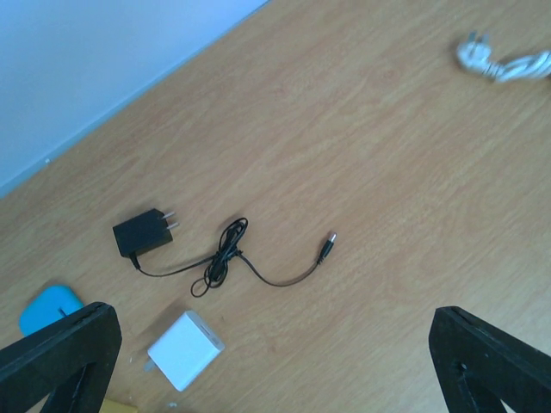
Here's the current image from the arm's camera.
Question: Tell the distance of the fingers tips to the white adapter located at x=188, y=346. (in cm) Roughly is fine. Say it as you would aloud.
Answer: Twenty-five centimetres

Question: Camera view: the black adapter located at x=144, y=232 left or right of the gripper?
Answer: Left

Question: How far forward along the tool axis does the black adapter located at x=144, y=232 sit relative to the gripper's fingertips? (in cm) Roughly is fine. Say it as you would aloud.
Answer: Twenty-two centimetres

